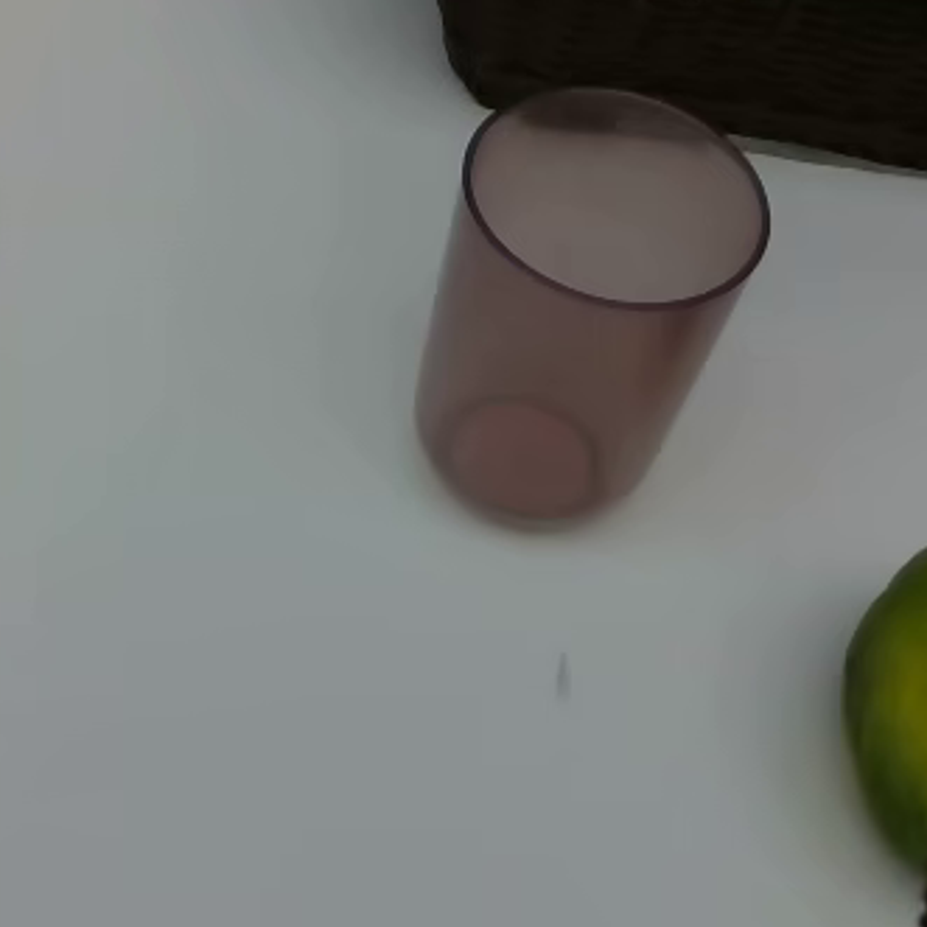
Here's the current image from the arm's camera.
Relative to where the gripper currently aims, the dark brown basket at (835, 15) lies 14.3 centimetres right and 0.4 centimetres up.
The along-axis distance from the fingertips to the dark brown basket at (835, 15) works out to 38.3 centimetres.
Taken left-right from the claw, the mauve cup at (611, 228) is located 6.8 centimetres right.
In the pointing direction, the distance still to close between the jaws and the mauve cup at (611, 228) is 29.2 centimetres.
